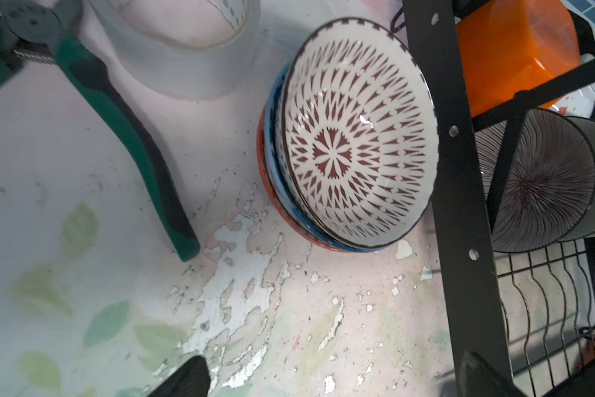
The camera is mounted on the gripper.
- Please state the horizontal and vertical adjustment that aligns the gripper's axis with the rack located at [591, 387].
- 28.1 cm right; 18.8 cm down.
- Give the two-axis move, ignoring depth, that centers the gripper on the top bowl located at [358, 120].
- 2.2 cm right; 6.1 cm up.
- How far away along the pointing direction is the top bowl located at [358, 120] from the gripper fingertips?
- 13.5 cm.
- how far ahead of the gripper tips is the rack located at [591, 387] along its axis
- 10.5 cm.
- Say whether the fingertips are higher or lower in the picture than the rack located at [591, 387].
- Higher.
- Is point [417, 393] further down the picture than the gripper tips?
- Yes.
